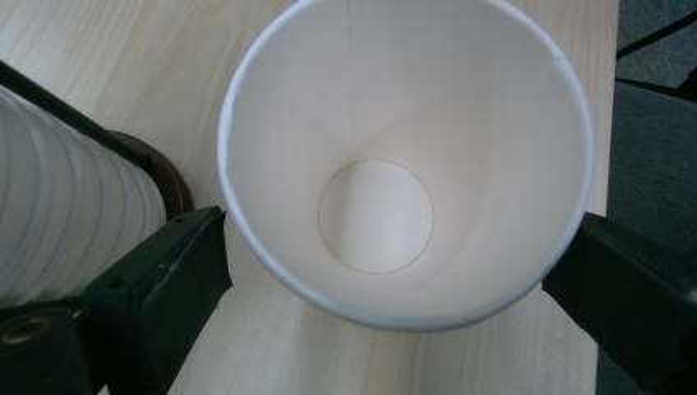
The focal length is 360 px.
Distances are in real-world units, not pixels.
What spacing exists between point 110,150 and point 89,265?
5.4cm

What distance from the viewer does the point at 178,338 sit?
0.069m

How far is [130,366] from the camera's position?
0.197ft

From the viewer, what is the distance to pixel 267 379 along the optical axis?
172 mm

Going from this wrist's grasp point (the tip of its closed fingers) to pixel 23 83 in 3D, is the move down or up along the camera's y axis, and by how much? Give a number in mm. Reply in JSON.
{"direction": "up", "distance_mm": 44}

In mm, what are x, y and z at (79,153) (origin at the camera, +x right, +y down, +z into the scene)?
(-99, -16, 130)

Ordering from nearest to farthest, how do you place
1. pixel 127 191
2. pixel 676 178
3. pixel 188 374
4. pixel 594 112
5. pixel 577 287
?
pixel 577 287, pixel 127 191, pixel 188 374, pixel 594 112, pixel 676 178

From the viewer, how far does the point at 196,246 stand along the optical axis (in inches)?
2.92

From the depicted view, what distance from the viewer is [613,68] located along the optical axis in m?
0.212

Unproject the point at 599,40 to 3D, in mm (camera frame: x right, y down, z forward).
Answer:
(153, -96, 216)

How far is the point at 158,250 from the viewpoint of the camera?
0.070 meters

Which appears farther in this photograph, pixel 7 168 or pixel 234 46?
pixel 234 46

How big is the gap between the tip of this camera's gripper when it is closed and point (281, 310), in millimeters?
93

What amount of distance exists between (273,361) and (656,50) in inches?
44.17

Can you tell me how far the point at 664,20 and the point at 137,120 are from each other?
1189 mm

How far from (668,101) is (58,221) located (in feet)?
1.238

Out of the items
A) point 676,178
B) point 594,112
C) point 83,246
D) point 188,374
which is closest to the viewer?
point 83,246

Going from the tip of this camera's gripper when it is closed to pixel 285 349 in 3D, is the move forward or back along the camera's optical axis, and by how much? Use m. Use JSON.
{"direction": "forward", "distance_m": 0.062}

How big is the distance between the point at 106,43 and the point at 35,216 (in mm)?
157

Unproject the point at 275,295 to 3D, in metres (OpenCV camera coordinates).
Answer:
(-0.037, 0.050, 0.181)

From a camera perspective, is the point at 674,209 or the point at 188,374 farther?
the point at 674,209

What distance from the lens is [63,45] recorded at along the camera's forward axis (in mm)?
216

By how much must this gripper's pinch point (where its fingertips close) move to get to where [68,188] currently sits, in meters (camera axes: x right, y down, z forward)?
(-0.104, -0.011, 0.006)

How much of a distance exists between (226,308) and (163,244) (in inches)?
4.72

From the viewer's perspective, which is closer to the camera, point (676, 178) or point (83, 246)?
point (83, 246)

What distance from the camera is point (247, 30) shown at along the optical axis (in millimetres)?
220

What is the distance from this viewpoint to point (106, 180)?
14.0 centimetres
